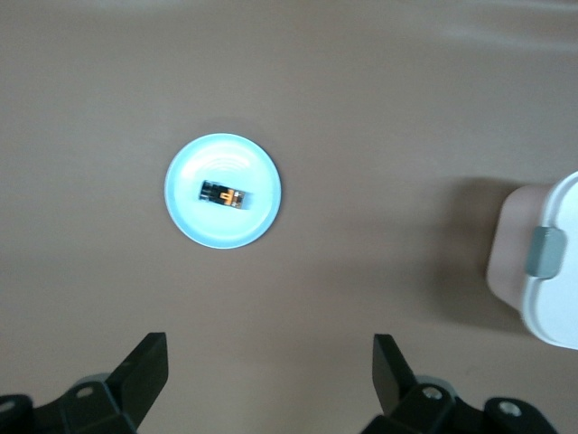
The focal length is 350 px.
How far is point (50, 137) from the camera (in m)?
0.574
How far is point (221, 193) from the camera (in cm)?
55.1
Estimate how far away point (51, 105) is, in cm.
56.9
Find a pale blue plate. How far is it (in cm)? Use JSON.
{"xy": [223, 158], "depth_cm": 57.0}
